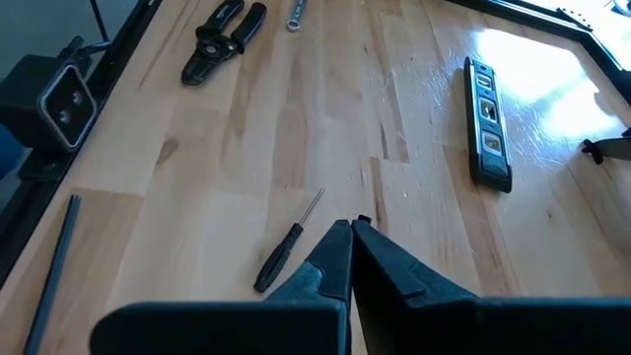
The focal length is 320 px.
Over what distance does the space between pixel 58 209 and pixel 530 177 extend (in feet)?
1.414

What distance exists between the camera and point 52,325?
171 mm

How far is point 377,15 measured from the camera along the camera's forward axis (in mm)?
467

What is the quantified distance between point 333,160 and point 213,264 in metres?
0.136

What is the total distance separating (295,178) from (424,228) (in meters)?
0.119

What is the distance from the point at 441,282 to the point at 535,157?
1.289 feet

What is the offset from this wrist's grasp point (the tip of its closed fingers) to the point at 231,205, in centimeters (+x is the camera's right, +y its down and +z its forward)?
(-7.8, 0.2, 12.9)

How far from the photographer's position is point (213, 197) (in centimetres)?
23.8

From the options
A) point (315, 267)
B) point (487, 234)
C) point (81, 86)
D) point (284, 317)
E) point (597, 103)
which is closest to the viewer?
point (284, 317)

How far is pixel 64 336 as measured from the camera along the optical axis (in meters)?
0.170

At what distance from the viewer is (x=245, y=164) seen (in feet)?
0.861

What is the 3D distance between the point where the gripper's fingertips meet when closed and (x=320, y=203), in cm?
15.2

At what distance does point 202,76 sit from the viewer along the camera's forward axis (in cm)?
29.5

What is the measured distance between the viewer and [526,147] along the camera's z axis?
384 millimetres

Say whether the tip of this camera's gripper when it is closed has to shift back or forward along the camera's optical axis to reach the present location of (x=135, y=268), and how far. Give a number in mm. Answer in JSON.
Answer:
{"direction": "forward", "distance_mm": 88}

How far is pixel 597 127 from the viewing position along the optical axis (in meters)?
0.459

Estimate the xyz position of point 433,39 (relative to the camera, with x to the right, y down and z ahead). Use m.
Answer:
(0.165, -0.205, 0.470)

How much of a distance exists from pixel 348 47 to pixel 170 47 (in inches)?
8.09

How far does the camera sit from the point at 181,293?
7.76 inches

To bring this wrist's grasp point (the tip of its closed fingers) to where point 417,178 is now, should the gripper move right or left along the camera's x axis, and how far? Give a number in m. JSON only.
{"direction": "right", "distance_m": 0.081}

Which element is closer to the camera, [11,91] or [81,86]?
[11,91]

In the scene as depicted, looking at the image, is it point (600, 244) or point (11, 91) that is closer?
point (11, 91)

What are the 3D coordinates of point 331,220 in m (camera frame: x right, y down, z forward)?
(0.008, 0.034, 0.255)

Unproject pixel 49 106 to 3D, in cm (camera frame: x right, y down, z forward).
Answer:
(-16.4, -4.3, 19.0)

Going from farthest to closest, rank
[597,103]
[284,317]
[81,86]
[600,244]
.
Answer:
[597,103], [600,244], [81,86], [284,317]

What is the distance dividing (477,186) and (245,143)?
9.10 inches

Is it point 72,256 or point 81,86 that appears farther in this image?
point 81,86
